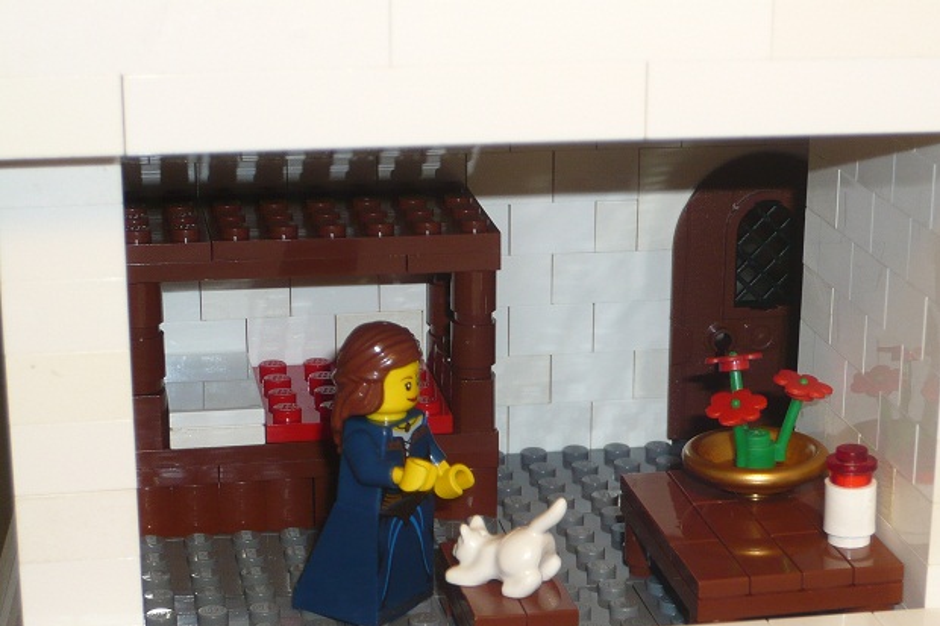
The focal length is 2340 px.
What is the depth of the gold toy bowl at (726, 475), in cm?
38.0
